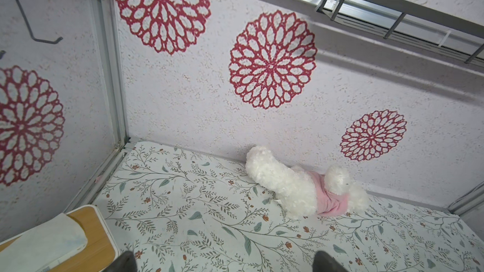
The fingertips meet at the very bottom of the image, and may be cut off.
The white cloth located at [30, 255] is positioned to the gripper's left.
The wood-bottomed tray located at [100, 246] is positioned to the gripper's left.
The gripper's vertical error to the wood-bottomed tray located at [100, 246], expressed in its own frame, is 15.2 cm down.
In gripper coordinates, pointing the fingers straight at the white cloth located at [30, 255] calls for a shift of 26.0 cm left and 13.6 cm down.
